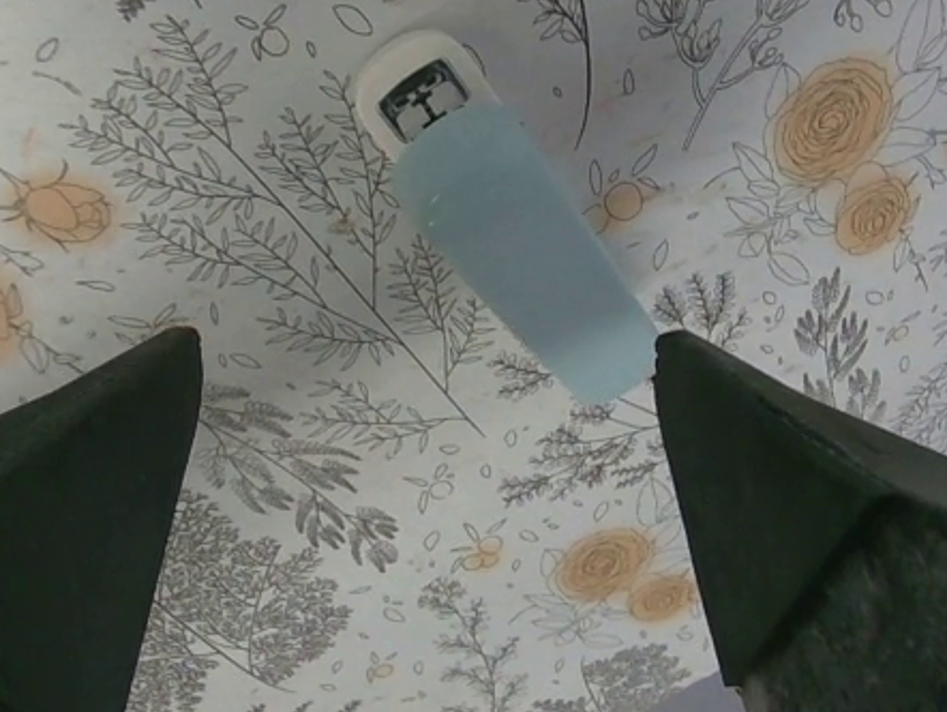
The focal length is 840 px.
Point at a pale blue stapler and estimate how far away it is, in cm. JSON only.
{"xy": [498, 234], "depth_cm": 17.6}
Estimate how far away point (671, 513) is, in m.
0.313
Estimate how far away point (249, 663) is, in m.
0.299
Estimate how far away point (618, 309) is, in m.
0.198
